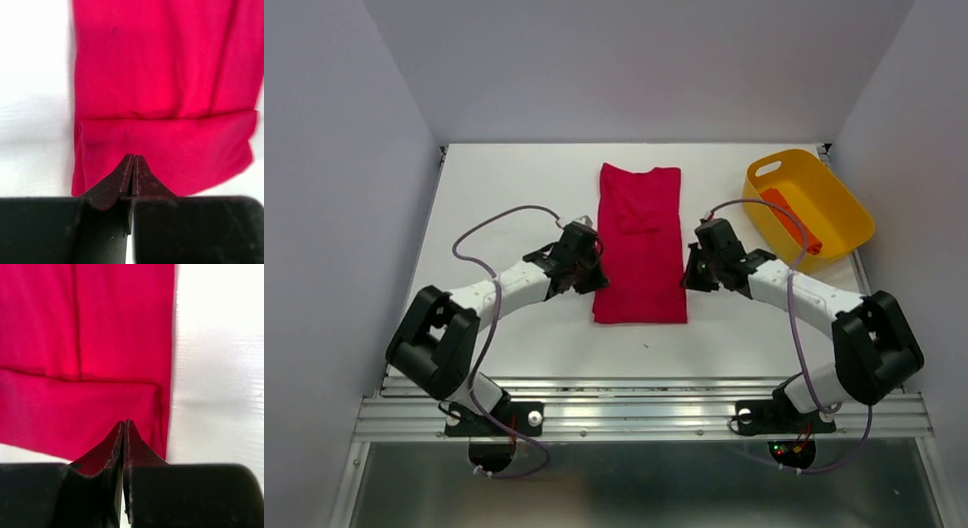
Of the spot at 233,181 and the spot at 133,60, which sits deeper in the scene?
The spot at 233,181
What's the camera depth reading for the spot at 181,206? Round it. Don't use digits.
Three centimetres
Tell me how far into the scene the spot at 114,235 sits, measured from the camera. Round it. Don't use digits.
Six centimetres
